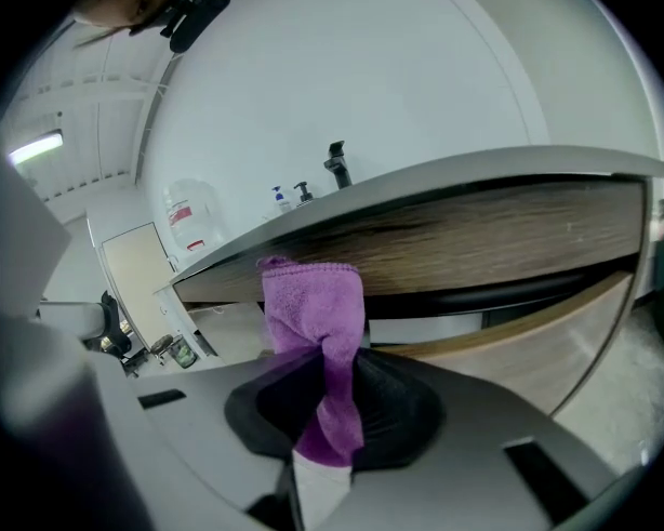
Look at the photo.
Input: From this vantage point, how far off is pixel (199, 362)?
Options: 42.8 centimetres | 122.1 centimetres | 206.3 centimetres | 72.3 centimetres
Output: 122.1 centimetres
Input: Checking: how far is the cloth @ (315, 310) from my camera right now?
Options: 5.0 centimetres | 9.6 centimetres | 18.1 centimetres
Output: 9.6 centimetres
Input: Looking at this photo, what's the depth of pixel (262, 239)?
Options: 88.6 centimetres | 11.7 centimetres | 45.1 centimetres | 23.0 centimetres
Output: 11.7 centimetres
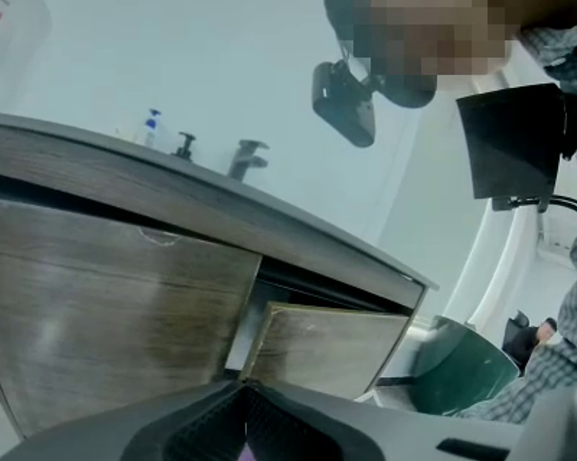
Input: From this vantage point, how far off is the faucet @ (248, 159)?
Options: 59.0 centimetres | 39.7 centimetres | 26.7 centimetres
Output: 59.0 centimetres
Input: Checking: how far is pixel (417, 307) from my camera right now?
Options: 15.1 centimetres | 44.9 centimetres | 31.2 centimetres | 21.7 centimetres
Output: 44.9 centimetres
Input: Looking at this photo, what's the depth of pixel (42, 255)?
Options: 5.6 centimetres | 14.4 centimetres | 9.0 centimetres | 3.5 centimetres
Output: 14.4 centimetres
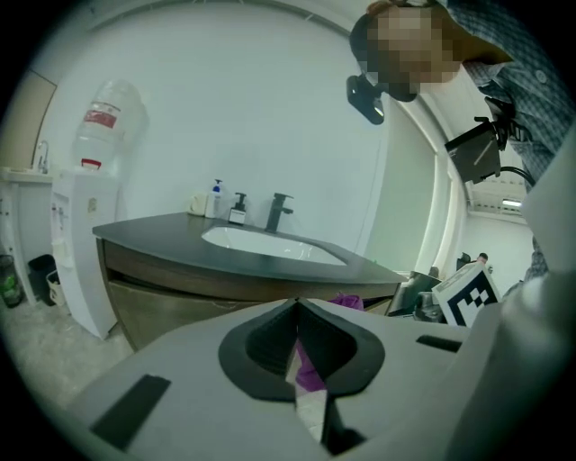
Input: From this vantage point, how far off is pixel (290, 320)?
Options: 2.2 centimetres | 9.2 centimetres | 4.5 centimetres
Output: 9.2 centimetres
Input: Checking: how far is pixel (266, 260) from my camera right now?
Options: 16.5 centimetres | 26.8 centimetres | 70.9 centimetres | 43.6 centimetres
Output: 26.8 centimetres
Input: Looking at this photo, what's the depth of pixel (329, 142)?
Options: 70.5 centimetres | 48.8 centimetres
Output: 70.5 centimetres
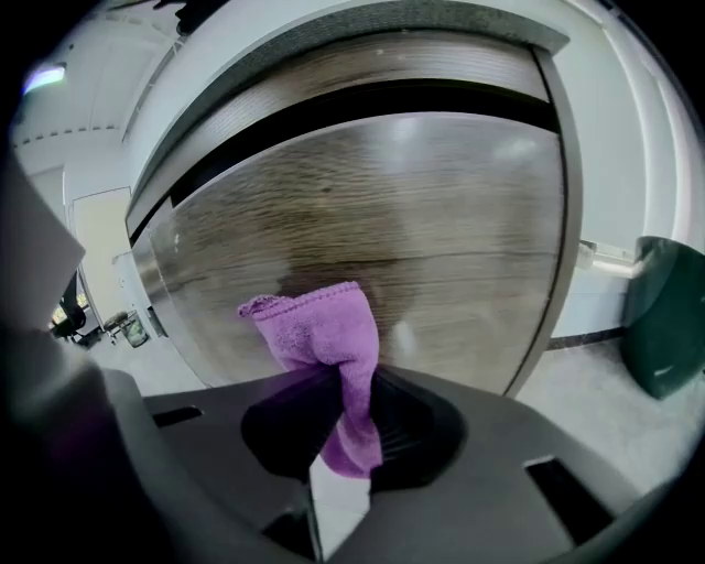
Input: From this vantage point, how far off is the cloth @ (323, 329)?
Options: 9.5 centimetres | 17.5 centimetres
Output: 9.5 centimetres
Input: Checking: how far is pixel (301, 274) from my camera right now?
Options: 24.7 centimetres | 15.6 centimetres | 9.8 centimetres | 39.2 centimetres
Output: 9.8 centimetres
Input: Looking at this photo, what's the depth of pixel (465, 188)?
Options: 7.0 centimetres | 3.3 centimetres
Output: 7.0 centimetres
